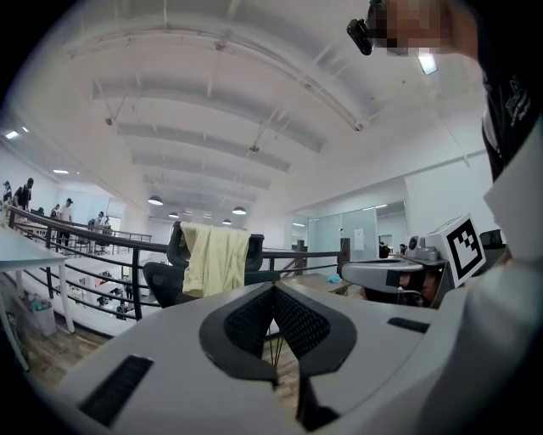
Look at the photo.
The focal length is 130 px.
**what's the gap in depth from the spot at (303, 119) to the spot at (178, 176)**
1.63 m

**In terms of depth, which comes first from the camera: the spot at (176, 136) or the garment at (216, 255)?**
the garment at (216, 255)

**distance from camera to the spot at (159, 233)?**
4.56 m

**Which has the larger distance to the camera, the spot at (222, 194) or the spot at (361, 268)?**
the spot at (222, 194)

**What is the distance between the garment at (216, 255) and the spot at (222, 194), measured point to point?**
5.12 m

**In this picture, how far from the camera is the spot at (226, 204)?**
5.82 m

